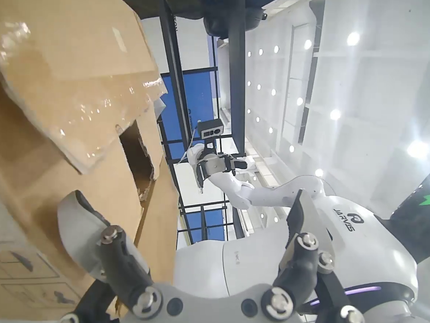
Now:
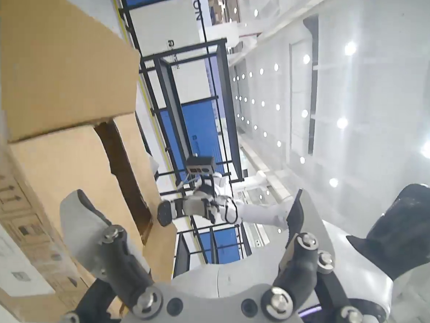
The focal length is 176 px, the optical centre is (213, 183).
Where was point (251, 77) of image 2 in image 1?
[250, 57]
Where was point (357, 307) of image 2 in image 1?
[390, 291]
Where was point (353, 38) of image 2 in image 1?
[357, 28]
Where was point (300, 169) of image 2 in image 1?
[289, 157]
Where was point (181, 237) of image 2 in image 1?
hidden
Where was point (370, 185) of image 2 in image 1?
[353, 178]
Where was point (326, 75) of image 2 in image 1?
[326, 64]
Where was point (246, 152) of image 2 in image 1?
hidden
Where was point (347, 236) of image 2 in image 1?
[374, 215]
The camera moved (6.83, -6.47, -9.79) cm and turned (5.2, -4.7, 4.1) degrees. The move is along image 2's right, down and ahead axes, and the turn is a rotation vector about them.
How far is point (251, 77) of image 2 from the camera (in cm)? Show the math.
In image 1: (250, 57)
Lens distortion: small
Corrected for the turn = (250, 57) rotated by (-5.2, 4.7, -4.1) degrees = (254, 75)
Parallax in x = 254 - 251 = 3 px, too small to triangulate
Depth by eye ≈ 686.5 cm
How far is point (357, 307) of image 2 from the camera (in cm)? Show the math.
In image 1: (390, 291)
Lens distortion: too large to triangulate
Depth by eye ≈ 36.2 cm
